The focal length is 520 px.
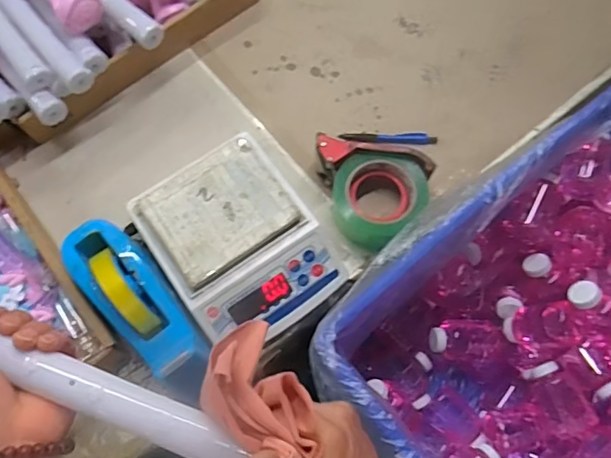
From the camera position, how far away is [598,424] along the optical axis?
0.620 metres

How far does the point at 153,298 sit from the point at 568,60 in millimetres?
662

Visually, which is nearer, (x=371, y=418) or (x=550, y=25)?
(x=371, y=418)

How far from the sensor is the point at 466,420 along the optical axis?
70.1 cm

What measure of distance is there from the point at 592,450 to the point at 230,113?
61.7 cm

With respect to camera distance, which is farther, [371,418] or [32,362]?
[371,418]

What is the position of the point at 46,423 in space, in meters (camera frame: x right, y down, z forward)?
(-0.166, 0.125, 0.332)

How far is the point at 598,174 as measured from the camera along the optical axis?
63.6cm

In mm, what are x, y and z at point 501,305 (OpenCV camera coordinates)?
(265, 104, 700)

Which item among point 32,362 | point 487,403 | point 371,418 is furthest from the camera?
point 487,403

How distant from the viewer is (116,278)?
512mm

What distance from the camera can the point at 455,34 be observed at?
0.767 meters

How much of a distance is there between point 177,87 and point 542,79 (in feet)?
1.702

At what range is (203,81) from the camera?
72.8cm

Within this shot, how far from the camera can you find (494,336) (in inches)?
27.44

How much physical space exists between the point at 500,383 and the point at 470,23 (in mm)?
529

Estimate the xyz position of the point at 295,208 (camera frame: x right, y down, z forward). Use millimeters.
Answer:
(-12, -23, 579)

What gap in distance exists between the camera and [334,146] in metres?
0.623

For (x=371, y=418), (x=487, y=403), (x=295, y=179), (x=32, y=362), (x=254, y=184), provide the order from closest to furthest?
(x=32, y=362), (x=371, y=418), (x=254, y=184), (x=295, y=179), (x=487, y=403)

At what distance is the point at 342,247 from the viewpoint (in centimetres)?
64.5

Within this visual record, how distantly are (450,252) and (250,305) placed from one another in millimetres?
232

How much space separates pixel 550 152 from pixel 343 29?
1.145ft

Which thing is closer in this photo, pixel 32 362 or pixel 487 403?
pixel 32 362
